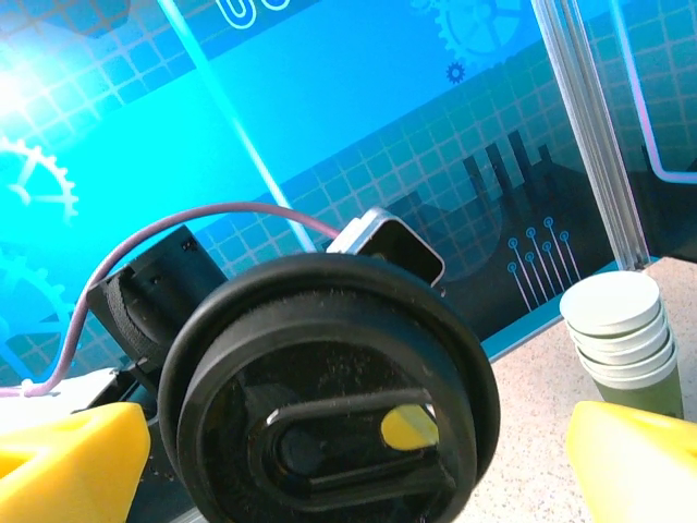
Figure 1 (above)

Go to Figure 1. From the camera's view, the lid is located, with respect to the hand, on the right.
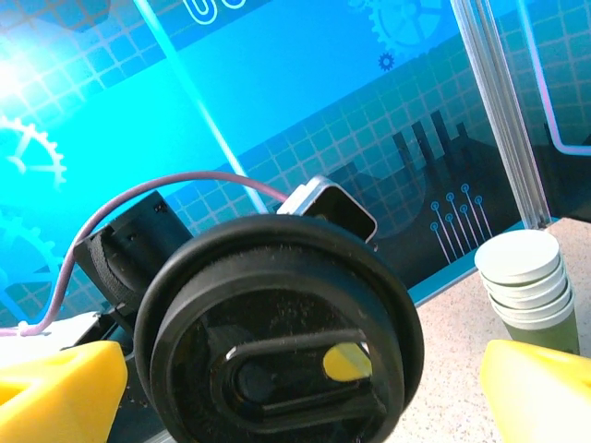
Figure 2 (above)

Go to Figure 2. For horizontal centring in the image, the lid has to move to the left.
